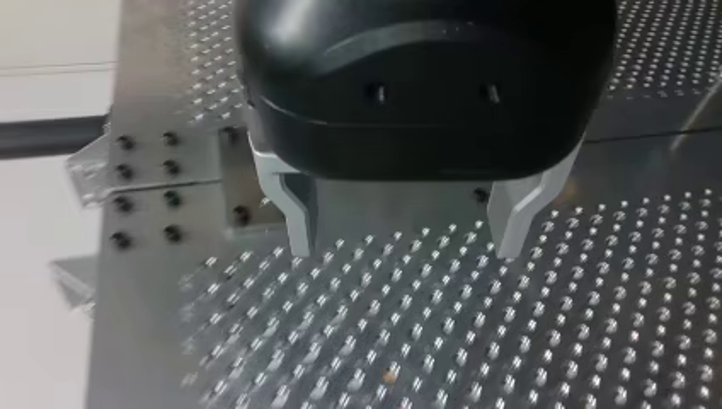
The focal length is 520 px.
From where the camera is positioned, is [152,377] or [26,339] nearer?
[152,377]

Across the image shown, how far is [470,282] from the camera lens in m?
0.33

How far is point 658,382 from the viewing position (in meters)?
0.29

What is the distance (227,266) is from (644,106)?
40.2 centimetres

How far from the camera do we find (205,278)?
12.10 inches

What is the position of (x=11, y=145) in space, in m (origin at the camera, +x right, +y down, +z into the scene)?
(-0.282, -0.059, 0.410)

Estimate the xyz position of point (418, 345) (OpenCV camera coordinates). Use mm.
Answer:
(29, 71, 294)

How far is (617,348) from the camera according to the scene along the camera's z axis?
0.31m

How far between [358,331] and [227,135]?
183 millimetres

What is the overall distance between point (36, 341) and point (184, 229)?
0.330 ft

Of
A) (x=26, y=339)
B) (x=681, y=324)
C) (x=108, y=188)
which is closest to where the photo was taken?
(x=26, y=339)

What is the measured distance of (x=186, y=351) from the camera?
0.28 metres

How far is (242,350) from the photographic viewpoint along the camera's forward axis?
280 millimetres

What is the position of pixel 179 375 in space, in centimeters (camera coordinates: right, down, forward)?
(-9.6, 8.0, 26.8)

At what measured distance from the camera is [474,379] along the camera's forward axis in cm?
28.4

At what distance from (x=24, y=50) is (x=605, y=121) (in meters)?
0.53

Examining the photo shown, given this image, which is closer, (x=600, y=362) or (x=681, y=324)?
(x=600, y=362)

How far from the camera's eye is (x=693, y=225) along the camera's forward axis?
383mm

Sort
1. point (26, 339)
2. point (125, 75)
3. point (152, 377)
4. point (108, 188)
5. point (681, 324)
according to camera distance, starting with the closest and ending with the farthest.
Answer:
point (152, 377) < point (26, 339) < point (681, 324) < point (108, 188) < point (125, 75)

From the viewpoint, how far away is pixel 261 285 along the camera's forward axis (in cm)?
30.9

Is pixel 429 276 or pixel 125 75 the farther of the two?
pixel 125 75

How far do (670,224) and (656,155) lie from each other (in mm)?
80

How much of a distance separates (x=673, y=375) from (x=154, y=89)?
1.366 ft
